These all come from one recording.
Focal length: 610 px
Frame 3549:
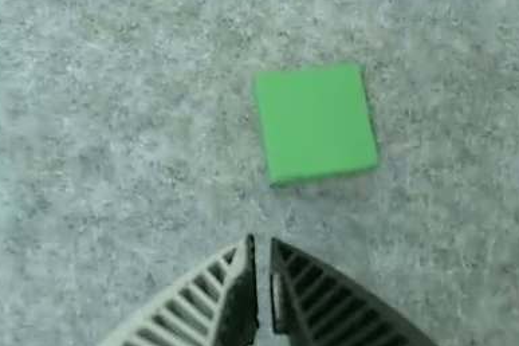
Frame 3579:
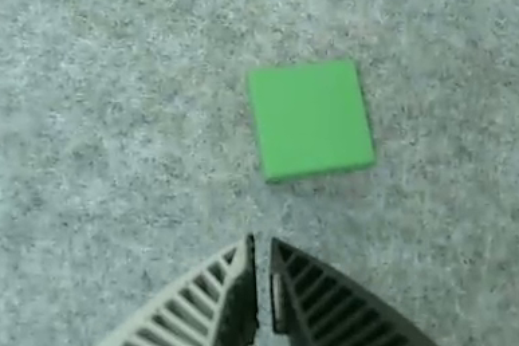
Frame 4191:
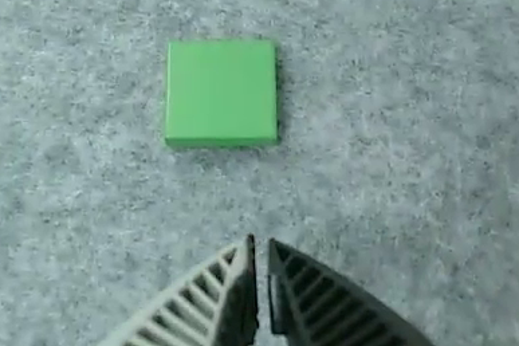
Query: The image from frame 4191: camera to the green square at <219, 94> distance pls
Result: 7.5 inches
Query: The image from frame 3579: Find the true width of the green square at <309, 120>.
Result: 1.3 inches
